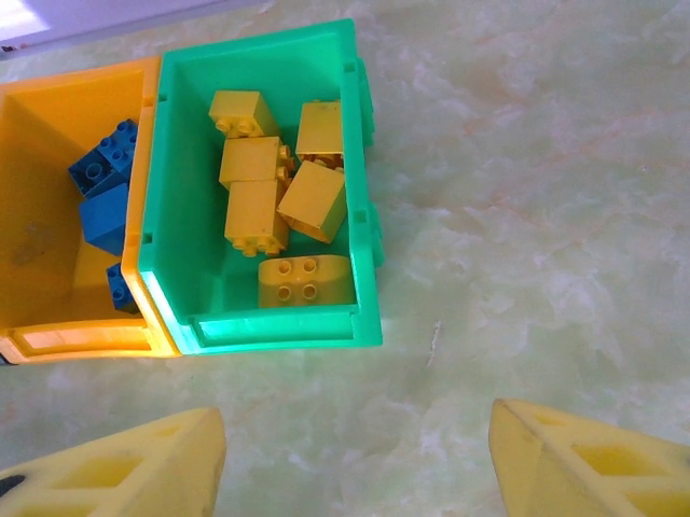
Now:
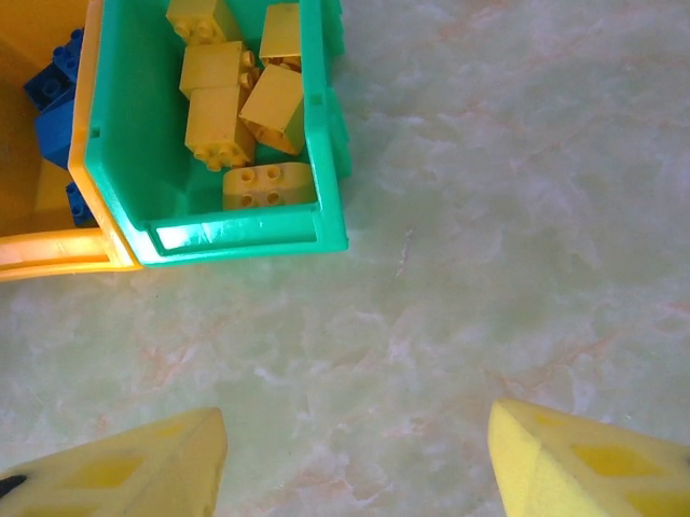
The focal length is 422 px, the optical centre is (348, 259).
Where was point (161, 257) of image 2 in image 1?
[201, 349]
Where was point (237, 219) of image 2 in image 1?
[277, 316]
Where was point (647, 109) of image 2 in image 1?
[663, 210]
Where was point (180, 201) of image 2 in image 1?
[216, 286]
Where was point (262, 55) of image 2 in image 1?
[299, 151]
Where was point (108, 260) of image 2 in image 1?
[149, 348]
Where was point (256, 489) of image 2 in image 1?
out of view
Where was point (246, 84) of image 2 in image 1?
[282, 177]
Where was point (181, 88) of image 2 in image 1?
[221, 181]
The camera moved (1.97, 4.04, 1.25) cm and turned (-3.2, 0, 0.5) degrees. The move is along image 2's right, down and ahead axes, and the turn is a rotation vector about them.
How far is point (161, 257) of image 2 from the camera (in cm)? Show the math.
In image 1: (201, 349)
Lens distortion: small
Without the rotation = (201, 349) rotated by (3.2, 0, -0.5) degrees = (203, 326)
Disparity in y = 326 - 257 = 69 px
Pixels from centre = 326 - 259 = 67 px
Depth = (focal length × move down - pixels from centre × move ahead) / disparity = (422 × 4.04 - 67 × 1.25) / 69 = (1704.88 - 83.75) / 69 = 1621.13 / 69 = 23.5 cm
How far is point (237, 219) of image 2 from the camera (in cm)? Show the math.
In image 1: (277, 316)
Lens distortion: small
Without the rotation = (277, 316) rotated by (3.2, 0, -0.5) degrees = (278, 293)
Disparity in y = 293 - 219 = 74 px
Pixels from centre = 293 - 259 = 34 px
Depth = (focal length × move down - pixels from centre × move ahead) / disparity = (422 × 4.04 - 34 × 1.25) / 74 = (1704.88 - 42.5) / 74 = 1662.38 / 74 = 22.5 cm
